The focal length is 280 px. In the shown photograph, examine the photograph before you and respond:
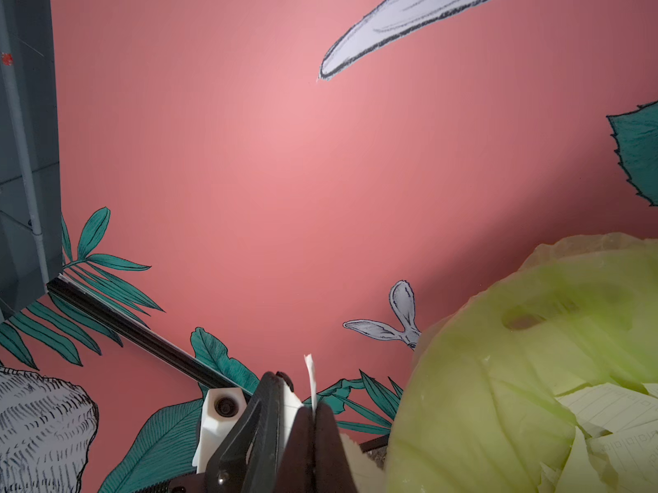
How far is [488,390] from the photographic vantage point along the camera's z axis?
0.941 ft

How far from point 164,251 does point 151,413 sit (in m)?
0.404

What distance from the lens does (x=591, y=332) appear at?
240 mm

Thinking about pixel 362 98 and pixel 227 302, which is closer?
pixel 362 98

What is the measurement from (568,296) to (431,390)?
0.458 feet

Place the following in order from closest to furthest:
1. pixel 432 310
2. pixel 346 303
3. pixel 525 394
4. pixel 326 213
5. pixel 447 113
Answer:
pixel 525 394 → pixel 447 113 → pixel 326 213 → pixel 432 310 → pixel 346 303

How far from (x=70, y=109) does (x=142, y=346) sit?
0.563m

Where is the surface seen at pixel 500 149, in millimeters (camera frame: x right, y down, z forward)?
(202, -107, 344)

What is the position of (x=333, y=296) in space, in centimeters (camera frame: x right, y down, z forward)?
(0.6, 9.1, 53.1)

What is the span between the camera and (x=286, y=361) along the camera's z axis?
0.670 meters

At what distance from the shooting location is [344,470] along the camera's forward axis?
0.206 ft

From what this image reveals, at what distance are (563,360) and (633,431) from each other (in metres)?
0.081

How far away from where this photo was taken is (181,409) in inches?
27.66

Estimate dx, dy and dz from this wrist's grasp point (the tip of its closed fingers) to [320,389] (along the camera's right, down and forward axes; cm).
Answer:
(-2.0, 29.0, 60.4)

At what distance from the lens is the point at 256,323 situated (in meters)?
0.629

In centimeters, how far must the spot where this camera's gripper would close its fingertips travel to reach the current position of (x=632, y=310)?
24.5

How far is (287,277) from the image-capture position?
0.535 m

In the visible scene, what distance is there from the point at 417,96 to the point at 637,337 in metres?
0.287

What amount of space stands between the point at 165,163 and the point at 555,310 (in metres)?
0.556

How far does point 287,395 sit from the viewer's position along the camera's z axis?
0.160 m

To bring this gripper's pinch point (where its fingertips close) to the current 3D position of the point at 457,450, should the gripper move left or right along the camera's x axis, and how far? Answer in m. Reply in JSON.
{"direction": "right", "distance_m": 0.129}

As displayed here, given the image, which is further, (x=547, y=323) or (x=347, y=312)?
(x=347, y=312)

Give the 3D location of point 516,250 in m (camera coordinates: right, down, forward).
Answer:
(0.258, 0.006, 0.401)

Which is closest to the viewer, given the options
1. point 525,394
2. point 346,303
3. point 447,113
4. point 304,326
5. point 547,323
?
point 547,323

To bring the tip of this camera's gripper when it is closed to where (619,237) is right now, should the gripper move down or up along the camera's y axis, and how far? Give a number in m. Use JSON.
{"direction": "up", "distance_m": 0.058}

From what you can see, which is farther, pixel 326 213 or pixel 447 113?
pixel 326 213

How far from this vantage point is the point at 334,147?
0.390 metres
